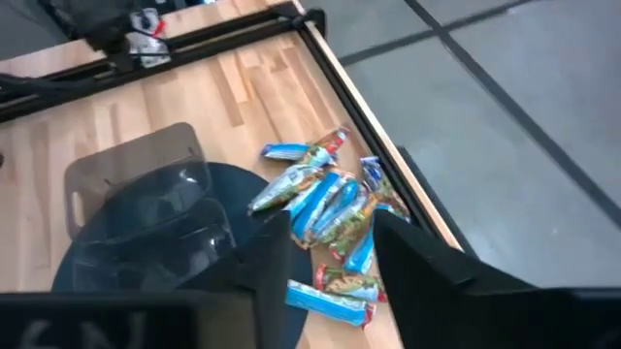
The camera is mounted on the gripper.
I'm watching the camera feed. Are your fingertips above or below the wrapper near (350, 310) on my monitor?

The fingertips appear above the wrapper near (350, 310) in the image.

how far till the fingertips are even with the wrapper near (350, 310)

8.9in more.

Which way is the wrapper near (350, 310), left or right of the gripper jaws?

Hmm, right.

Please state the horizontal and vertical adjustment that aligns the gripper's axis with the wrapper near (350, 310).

It's 1.7in to the right and 10.1in down.

